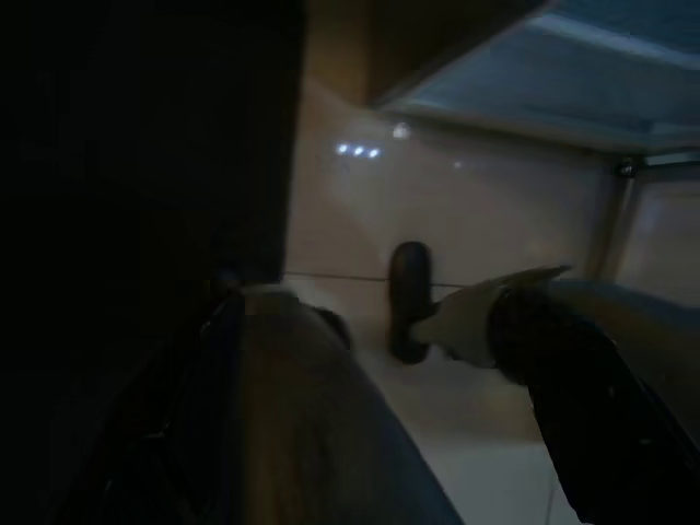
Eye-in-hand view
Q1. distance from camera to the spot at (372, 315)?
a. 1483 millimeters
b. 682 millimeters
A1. b

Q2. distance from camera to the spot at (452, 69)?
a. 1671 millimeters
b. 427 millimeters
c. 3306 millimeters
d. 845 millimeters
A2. b

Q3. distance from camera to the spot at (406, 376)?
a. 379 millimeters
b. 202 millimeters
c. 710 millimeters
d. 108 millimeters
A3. c

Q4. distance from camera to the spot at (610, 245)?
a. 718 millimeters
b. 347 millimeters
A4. a

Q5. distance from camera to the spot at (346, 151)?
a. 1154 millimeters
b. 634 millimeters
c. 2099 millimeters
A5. b

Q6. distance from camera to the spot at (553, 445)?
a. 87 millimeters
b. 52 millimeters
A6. a

